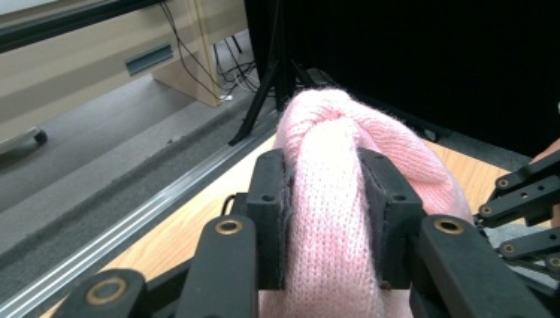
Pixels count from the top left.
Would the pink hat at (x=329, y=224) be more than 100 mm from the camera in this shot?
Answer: No
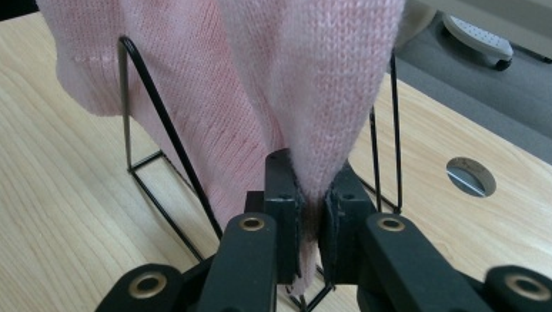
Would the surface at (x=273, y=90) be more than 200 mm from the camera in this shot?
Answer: No
